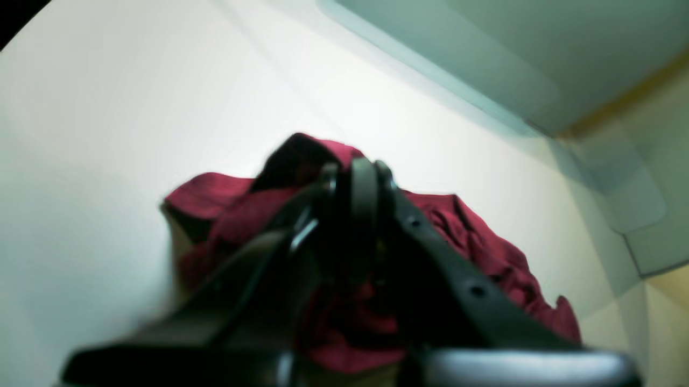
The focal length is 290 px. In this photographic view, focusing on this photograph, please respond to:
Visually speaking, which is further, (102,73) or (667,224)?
(667,224)

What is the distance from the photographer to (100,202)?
228 mm

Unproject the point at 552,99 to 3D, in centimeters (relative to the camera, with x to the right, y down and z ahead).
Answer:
(46.5, -22.4, 66.6)

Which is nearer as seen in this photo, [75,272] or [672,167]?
[75,272]

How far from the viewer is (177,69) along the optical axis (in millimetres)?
319

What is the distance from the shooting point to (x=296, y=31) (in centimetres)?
44.9

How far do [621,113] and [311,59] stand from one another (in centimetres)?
80.7

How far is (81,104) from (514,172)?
0.643 m

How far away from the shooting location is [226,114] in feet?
1.051

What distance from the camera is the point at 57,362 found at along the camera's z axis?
0.177 metres

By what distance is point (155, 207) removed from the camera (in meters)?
0.244

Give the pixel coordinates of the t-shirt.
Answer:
(485,242)

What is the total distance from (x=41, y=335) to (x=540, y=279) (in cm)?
56.5

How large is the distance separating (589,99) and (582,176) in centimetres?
18.7

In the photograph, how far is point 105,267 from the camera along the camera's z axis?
210 millimetres

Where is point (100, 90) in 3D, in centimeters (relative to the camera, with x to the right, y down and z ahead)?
(-23.2, -9.9, 26.9)

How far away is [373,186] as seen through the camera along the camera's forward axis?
10.3 centimetres
